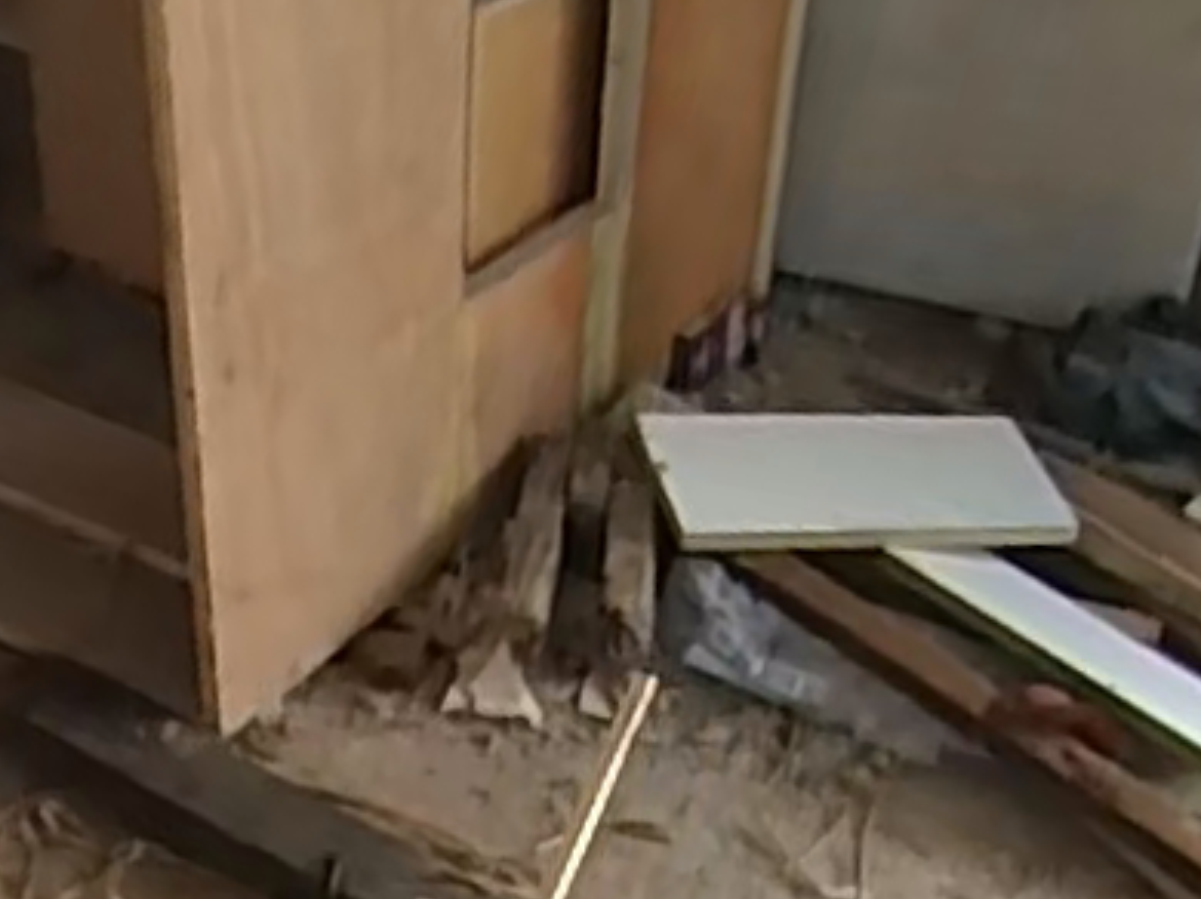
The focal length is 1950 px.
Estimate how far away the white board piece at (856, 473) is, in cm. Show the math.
Opposite edges: (655, 481), (1057, 484)
Real size ≈ 28.4 cm
Apparent size = √((1057 − 655)² + (484 − 481)²) = 402 px
Depth = focal length × real size ÷ apparent size = 1950 × 28.4 ÷ 402 = 137.8 cm
